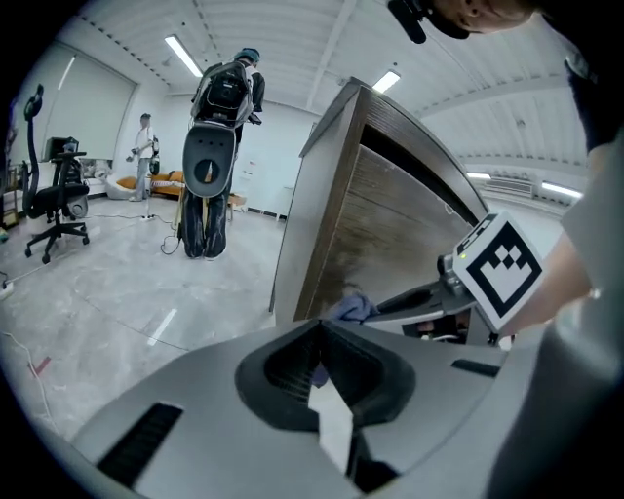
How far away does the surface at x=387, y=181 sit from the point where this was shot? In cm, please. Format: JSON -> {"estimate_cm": 18}
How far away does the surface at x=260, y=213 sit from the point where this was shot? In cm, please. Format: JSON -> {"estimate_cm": 319}
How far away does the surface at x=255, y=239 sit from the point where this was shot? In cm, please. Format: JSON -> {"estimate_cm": 165}
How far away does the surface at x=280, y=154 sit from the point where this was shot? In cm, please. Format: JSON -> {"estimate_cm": 299}
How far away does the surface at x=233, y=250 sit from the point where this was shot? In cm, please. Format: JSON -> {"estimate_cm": 122}
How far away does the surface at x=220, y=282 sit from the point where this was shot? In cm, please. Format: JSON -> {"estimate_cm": 80}
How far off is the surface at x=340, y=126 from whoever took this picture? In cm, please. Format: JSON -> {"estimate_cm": 16}
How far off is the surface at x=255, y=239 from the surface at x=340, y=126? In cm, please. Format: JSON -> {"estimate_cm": 165}
